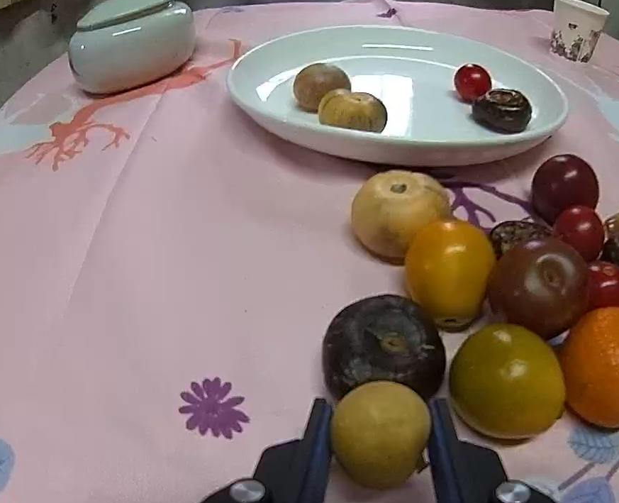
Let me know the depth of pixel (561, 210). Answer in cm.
Roughly 20.3 cm.
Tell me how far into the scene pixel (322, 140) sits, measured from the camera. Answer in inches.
9.3 in or so.
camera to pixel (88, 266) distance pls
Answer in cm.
20.7 cm.
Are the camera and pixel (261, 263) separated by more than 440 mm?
nope
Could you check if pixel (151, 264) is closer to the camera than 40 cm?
yep
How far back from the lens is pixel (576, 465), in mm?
Looks like 123 mm.
